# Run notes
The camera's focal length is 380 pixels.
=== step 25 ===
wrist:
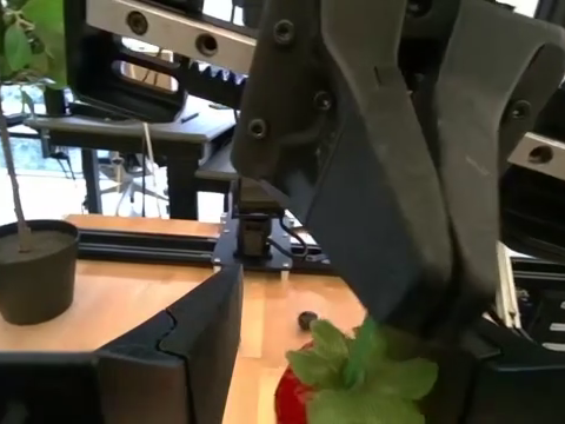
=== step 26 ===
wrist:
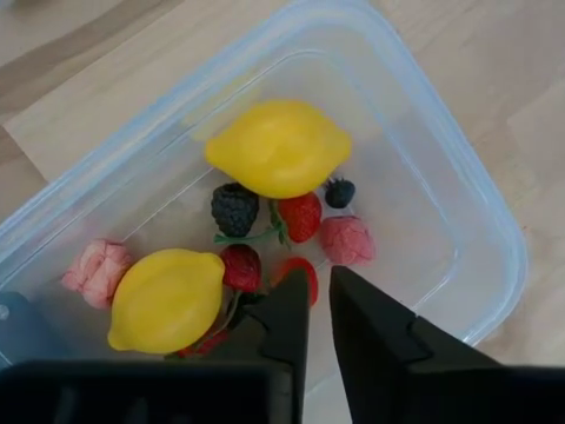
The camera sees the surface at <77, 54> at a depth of 7 inches.
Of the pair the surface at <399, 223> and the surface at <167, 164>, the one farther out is the surface at <399, 223>.
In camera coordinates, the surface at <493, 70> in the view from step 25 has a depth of 3 inches.
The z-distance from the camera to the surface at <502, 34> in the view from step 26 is 8 inches.
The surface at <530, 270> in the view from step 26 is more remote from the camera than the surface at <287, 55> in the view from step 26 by 2 inches.
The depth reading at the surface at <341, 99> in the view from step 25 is 3 inches.
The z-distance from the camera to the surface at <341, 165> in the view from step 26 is 8 inches.
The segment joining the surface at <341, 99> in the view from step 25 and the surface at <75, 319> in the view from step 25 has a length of 20 inches.
